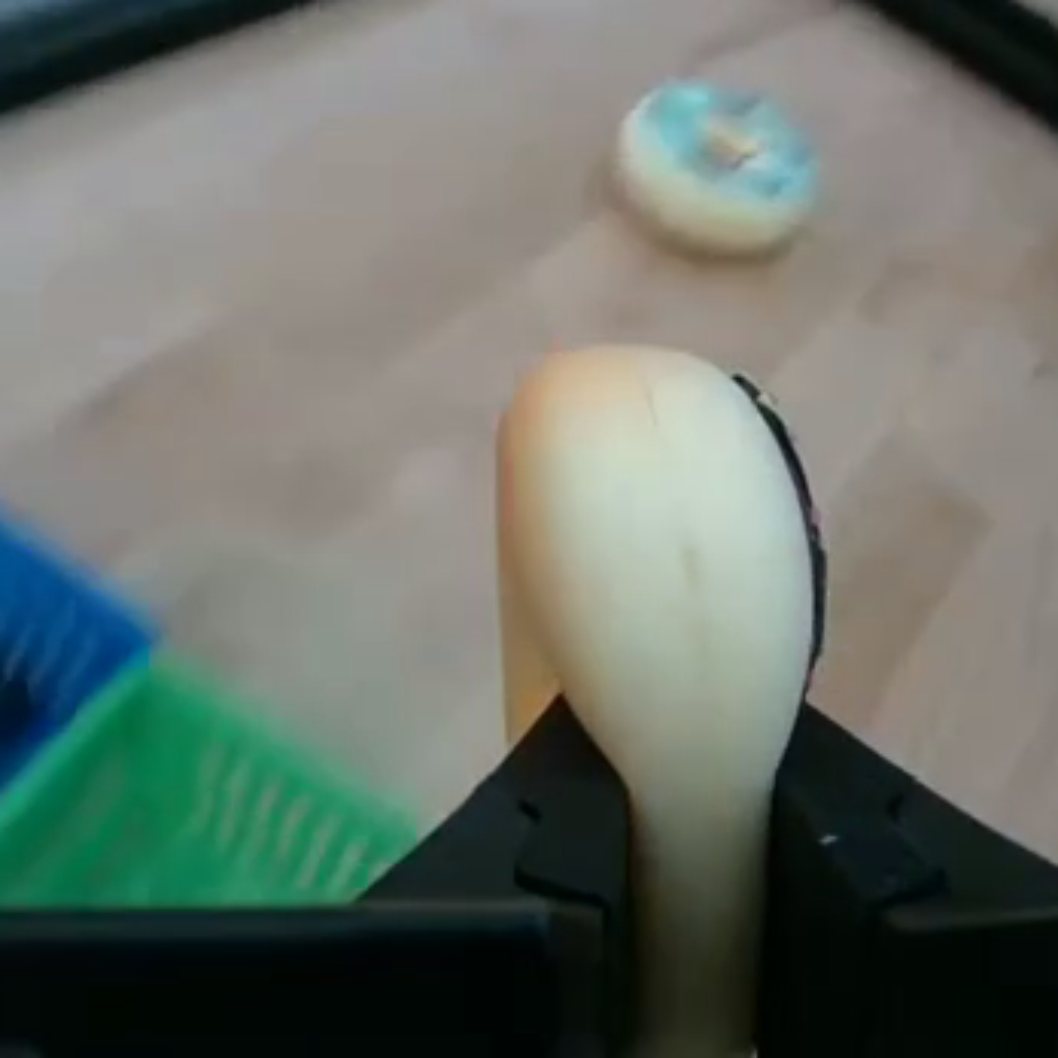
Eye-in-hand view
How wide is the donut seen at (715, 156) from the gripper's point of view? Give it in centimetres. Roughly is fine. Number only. 8
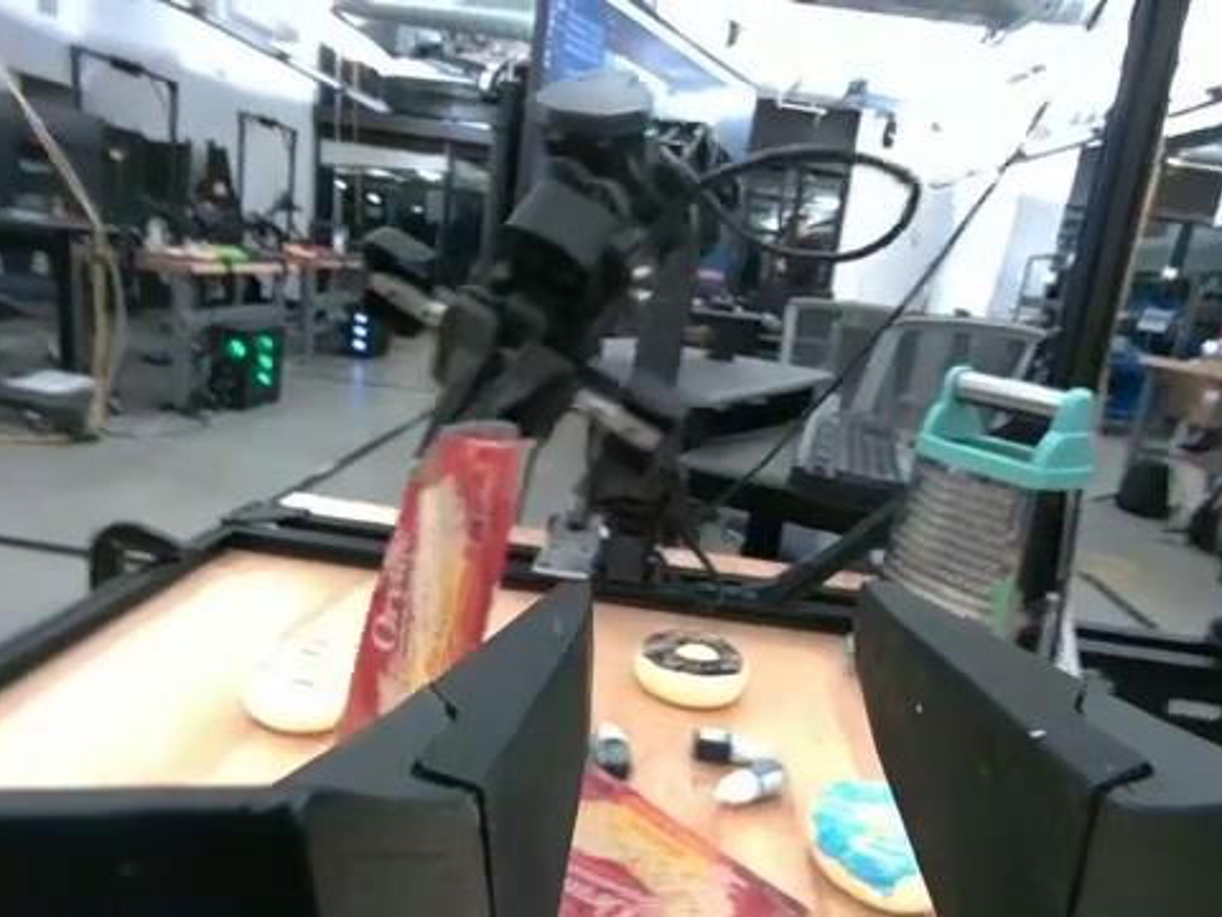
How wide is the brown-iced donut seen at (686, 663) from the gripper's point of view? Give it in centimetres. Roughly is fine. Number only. 8
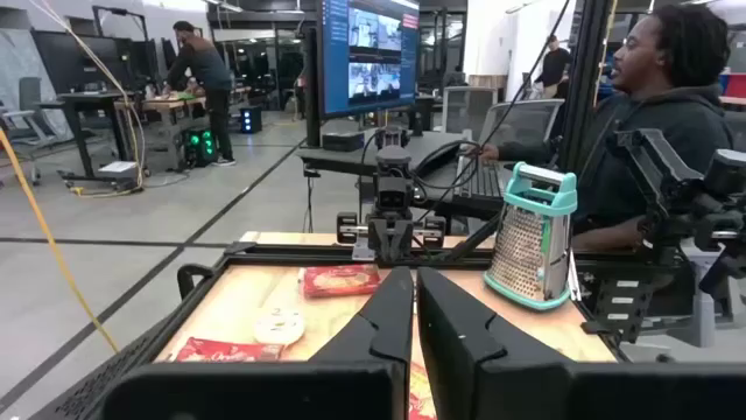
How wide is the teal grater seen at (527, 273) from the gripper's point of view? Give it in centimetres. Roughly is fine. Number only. 13
